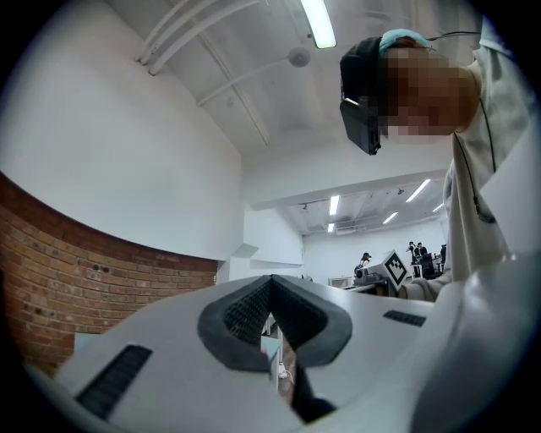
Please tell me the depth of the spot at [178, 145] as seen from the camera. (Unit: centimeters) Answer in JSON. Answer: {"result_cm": 89.7}
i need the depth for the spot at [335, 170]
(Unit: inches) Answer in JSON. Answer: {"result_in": 51.1}
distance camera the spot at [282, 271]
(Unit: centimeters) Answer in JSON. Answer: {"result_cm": 310.5}
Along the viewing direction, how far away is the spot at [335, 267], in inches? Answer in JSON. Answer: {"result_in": 177.6}
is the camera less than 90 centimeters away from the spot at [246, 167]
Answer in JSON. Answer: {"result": false}
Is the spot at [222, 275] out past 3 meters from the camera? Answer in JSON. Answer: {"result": false}
